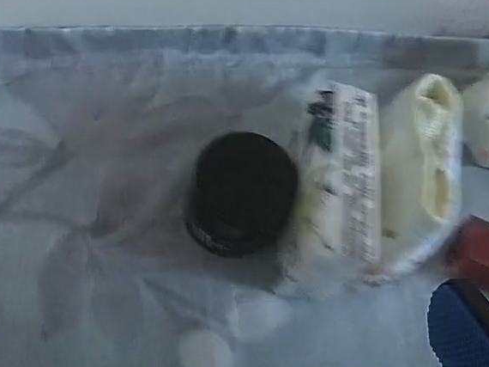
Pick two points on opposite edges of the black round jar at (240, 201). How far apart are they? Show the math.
True size ~ 4.7 cm
Opposite edges: (227, 257), (257, 134)
Apparent size = sqrt((257 - 227)**2 + (257 - 134)**2) = 127 px
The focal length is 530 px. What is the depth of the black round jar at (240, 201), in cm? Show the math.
Distance from the camera = focal length * true size / apparent size = 530 * 4.7 / 127 = 19.6 cm
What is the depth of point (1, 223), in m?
0.19
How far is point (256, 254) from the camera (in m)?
0.21
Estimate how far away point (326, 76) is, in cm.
25.5
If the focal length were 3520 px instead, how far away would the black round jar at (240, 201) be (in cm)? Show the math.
Distance from the camera = focal length * true size / apparent size = 3520 * 4.7 / 127 = 130.3 cm
